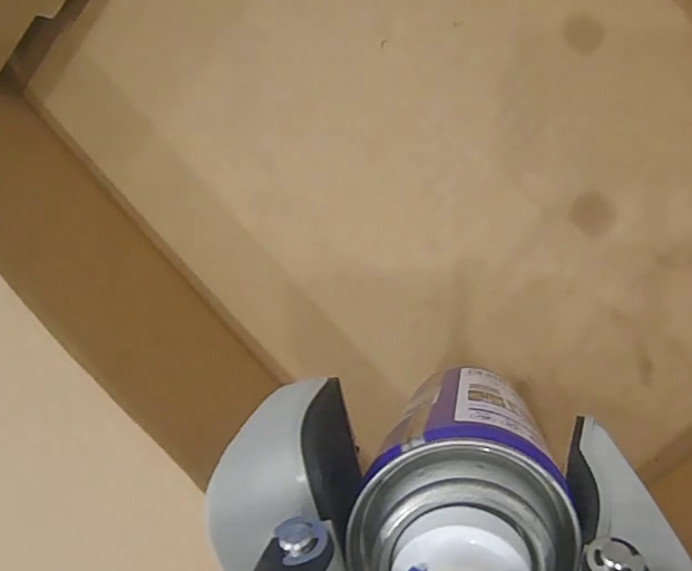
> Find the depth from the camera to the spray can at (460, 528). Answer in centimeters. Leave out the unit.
8.3
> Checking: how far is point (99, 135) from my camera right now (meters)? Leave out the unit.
0.250
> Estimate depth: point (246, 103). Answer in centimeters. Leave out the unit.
22.8
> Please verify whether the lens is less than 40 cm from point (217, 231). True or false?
true
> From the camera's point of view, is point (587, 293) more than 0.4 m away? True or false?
false
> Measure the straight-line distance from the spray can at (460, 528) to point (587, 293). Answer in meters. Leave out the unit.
0.127
